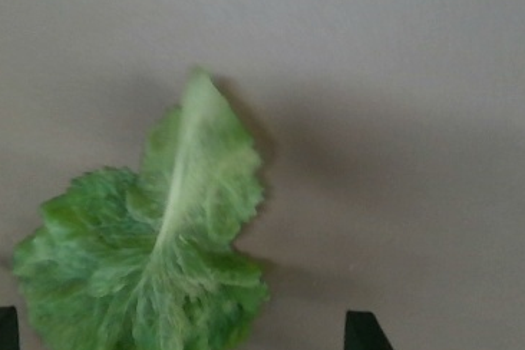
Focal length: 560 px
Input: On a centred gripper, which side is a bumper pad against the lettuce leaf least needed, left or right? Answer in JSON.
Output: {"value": "right"}
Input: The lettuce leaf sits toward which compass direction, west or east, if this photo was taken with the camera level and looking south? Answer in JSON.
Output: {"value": "east"}
